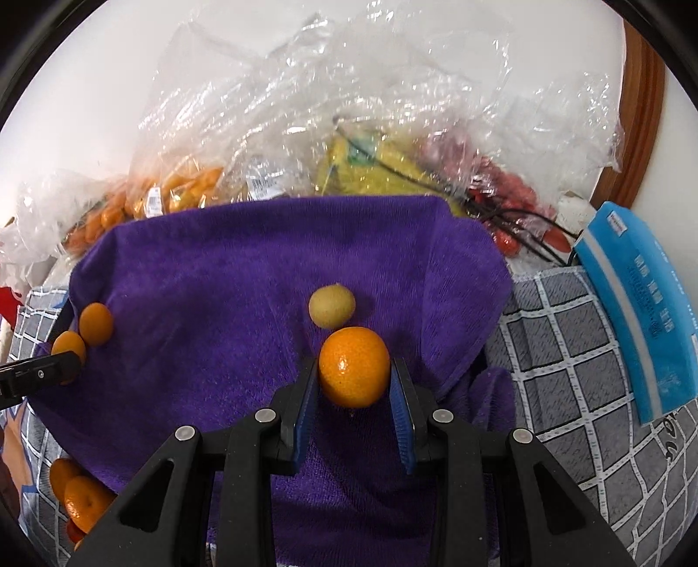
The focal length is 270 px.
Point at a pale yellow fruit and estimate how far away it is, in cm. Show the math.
Pixel: (332, 305)
Opposite edges: (314, 323), (348, 289)
Size in pixels = √((348 − 314)² + (323 − 289)²) = 48 px
Physical size ≈ 2.6 cm
Distance = focal length × physical size ÷ size in pixels = 270 × 2.6 ÷ 48 = 14.6 cm
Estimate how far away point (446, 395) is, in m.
0.104
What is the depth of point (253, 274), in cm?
18.0
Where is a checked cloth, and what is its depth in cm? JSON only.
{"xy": [567, 371], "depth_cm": 12.1}
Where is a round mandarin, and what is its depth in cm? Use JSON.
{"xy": [354, 367], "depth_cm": 10.5}
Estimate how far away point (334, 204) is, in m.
0.179
